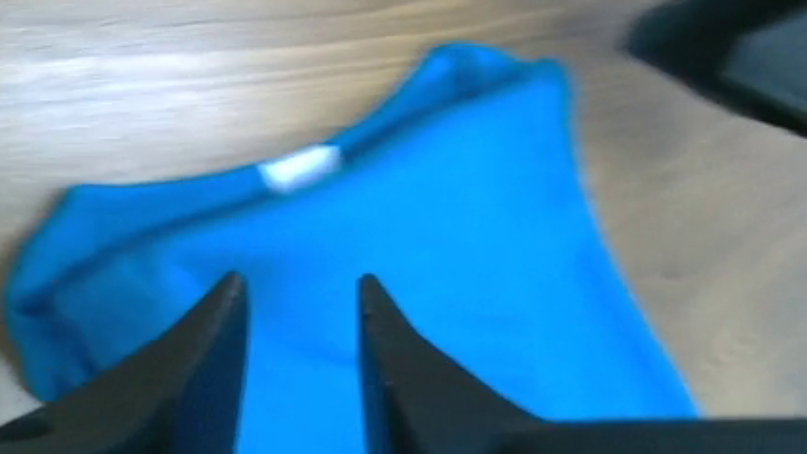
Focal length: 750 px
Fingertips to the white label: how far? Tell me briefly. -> approx 0.075 m
